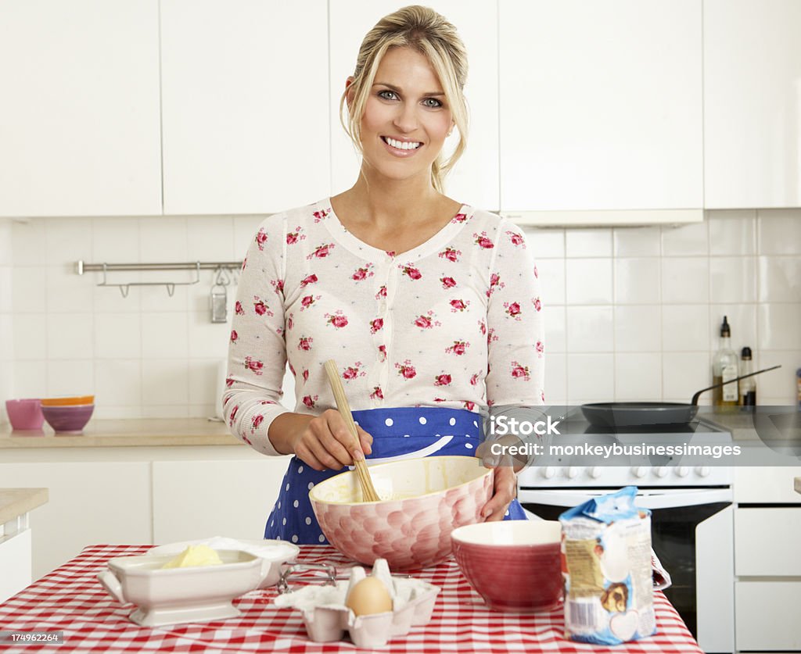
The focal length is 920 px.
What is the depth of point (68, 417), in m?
2.646
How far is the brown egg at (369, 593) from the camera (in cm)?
79.3
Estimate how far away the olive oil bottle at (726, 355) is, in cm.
295.5
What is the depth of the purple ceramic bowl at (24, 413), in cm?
276.2
